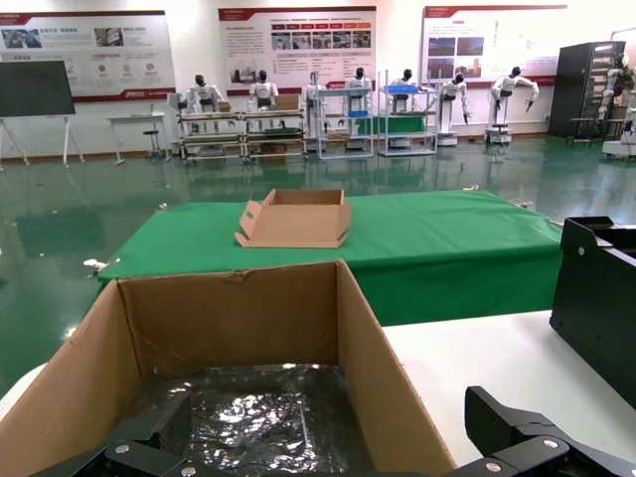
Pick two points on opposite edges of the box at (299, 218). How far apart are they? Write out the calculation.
True span ≈ 29.6 cm
Edges: (241, 217), (350, 219)
Apparent span = √((350 - 241)² + (219 - 217)²) = 109 px
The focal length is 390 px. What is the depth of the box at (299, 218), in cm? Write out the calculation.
Depth = focal length × true span / apparent span = 390 × 29.6 / 109 = 105.9 cm
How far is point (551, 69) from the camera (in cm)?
763.6
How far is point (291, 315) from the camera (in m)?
0.444
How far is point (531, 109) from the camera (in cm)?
768.5
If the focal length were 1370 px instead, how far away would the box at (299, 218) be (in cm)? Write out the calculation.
Depth = focal length × true span / apparent span = 1370 × 29.6 / 109 = 372.0 cm
